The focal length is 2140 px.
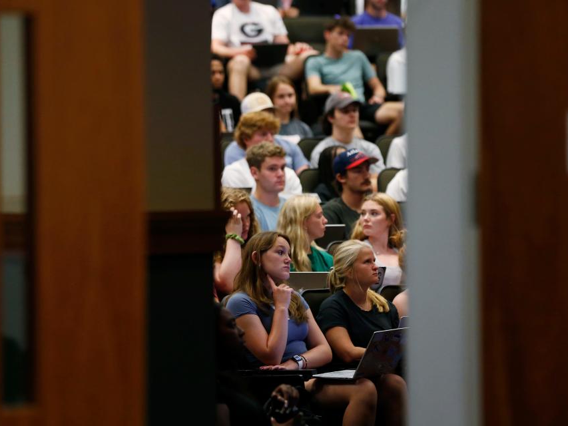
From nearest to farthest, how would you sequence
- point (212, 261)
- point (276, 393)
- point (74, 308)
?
1. point (74, 308)
2. point (212, 261)
3. point (276, 393)

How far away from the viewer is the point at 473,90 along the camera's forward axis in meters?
4.41

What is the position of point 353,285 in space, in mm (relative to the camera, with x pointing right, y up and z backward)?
(305, -318, -9413)

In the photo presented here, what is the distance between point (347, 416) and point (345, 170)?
3.55m

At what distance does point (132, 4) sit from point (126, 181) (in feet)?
1.09

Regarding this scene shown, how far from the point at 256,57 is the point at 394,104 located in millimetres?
1284

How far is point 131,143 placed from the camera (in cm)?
400

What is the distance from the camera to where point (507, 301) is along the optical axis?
4358mm

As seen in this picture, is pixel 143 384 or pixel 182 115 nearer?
pixel 143 384

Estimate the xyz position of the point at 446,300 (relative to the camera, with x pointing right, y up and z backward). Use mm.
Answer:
(338, -182, -4452)

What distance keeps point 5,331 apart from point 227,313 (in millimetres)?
2499

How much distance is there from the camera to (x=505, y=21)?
171 inches

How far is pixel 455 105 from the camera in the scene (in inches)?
175

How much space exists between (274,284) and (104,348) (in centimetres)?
506

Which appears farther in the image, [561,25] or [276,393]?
[276,393]

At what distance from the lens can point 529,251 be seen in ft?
14.3

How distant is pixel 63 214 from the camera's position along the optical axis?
393 cm

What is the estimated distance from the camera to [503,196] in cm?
435

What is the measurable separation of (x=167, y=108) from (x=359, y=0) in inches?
575

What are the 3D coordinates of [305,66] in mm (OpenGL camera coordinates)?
(171, 1141, -16687)

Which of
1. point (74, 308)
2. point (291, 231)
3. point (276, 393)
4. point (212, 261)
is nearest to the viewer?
point (74, 308)

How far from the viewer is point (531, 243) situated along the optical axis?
14.3 feet

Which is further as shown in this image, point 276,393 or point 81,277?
point 276,393
